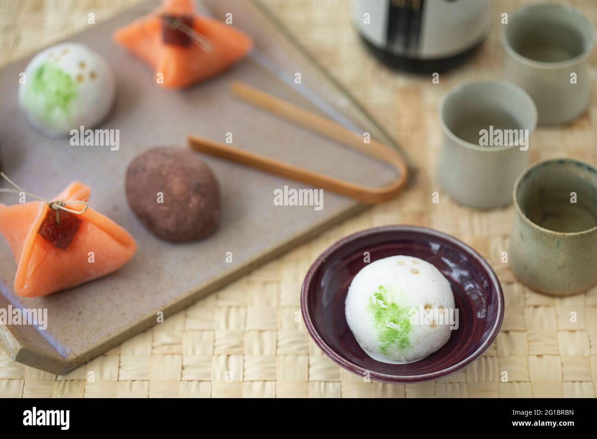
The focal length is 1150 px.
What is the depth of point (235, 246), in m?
0.595
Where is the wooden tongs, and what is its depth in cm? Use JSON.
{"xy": [313, 126], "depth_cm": 64.0}
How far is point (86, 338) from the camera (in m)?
0.562
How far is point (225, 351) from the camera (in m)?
0.568
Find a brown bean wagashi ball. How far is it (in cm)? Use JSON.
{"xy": [173, 194], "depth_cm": 58.3}
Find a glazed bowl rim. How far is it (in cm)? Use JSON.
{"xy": [384, 375], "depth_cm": 51.3}
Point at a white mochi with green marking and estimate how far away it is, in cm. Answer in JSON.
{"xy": [397, 309], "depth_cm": 52.5}
